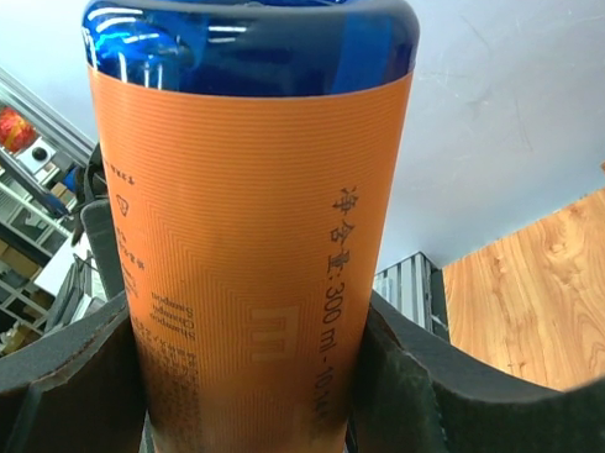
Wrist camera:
Between the surface at <64, 66> and the surface at <236, 58>, the greater distance from the camera belongs to the surface at <64, 66>.
Between the surface at <288, 14> and the surface at <446, 336>, the greater distance from the camera belongs to the surface at <446, 336>.
Between the surface at <236, 290> and the surface at <440, 206>, the greater distance from the camera belongs to the surface at <440, 206>.
As the crow flies, the surface at <446, 336> to the surface at <236, 290> is 67 centimetres.
The photo places the surface at <506, 285> at a depth of 66 centimetres.
